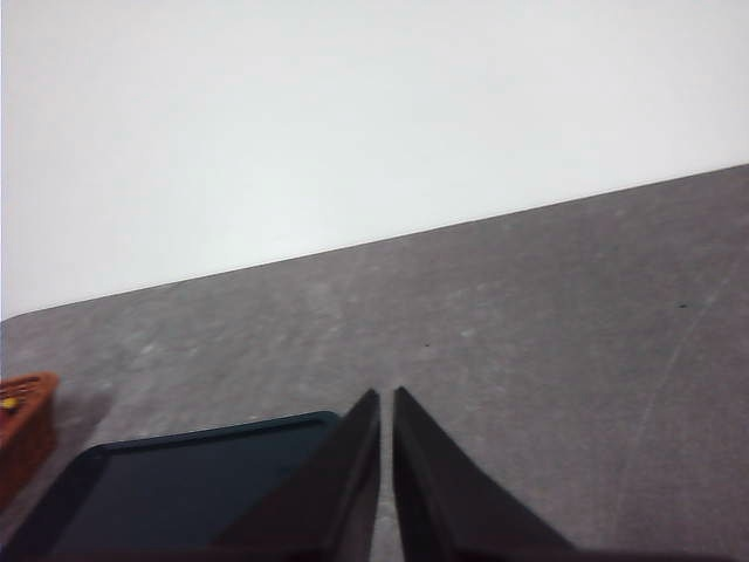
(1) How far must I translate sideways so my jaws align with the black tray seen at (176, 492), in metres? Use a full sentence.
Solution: The horizontal offset in the image from the tool tip to the black tray seen at (176, 492) is 0.166 m left.
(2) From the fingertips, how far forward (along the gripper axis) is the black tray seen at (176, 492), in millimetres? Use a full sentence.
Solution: Ignoring sideways offset, the black tray seen at (176, 492) is ahead of the fingertips along the gripper's axis by 228 mm.
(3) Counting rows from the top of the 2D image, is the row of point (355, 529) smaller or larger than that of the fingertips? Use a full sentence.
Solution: The row number is larger for point (355, 529).
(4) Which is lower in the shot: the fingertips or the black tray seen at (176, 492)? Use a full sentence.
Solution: In the shot, the black tray seen at (176, 492) appears lower than the fingertips.
